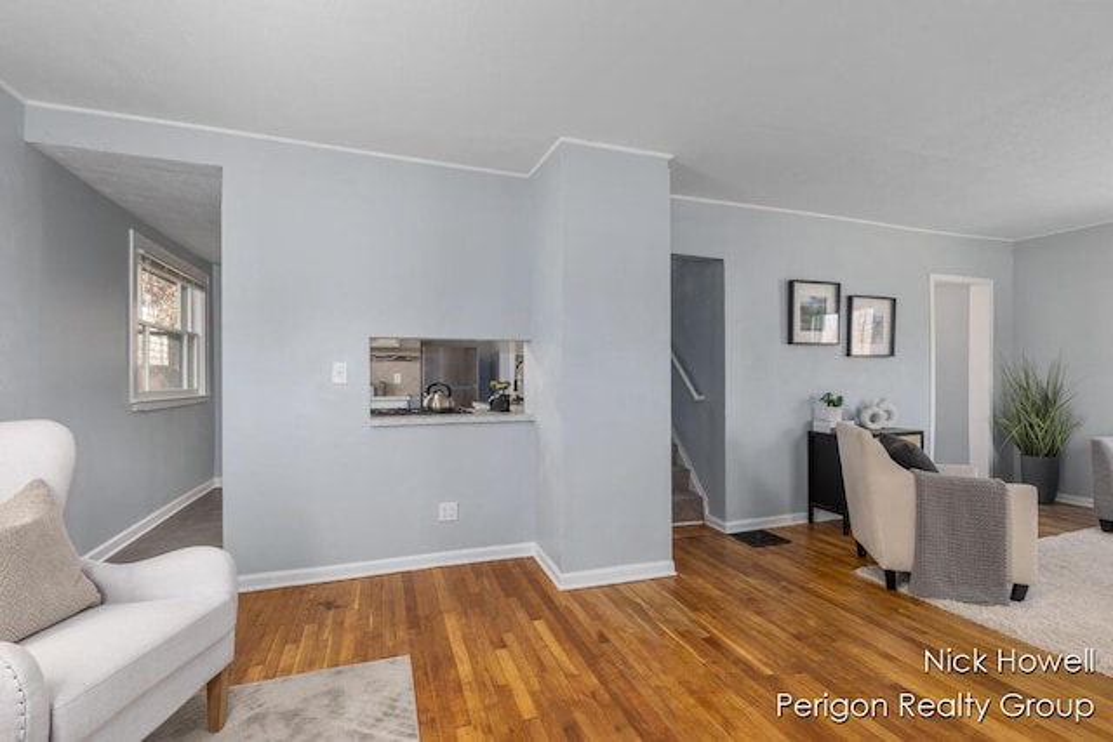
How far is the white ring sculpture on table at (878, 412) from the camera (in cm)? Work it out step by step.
Endpoints: (856, 414), (896, 414)
True span: about 31.4 cm
Apparent span = 896 - 856 = 40 px
Focal length: about 550 px
Depth = focal length * true span / apparent span = 550 * 31.4 / 40 = 431.8 cm
